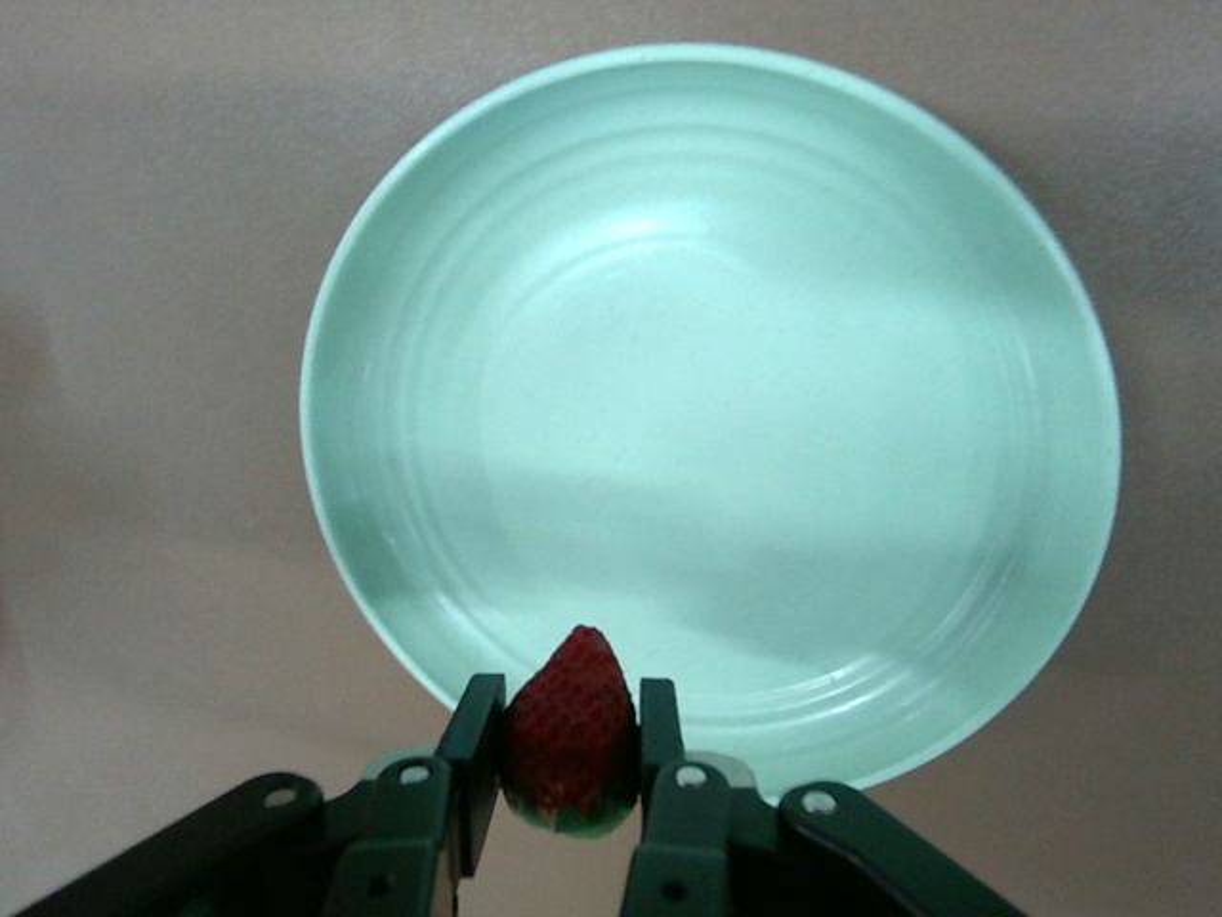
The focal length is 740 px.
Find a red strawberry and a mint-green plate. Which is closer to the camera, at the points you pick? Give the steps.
Red strawberry: pixel (569, 740), depth: about 13.7 cm
Mint-green plate: pixel (701, 362), depth: about 18.7 cm
Depths: 13.7 < 18.7
Answer: red strawberry
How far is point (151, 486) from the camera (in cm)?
25.7
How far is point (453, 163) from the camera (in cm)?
16.9
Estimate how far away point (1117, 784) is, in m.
0.21
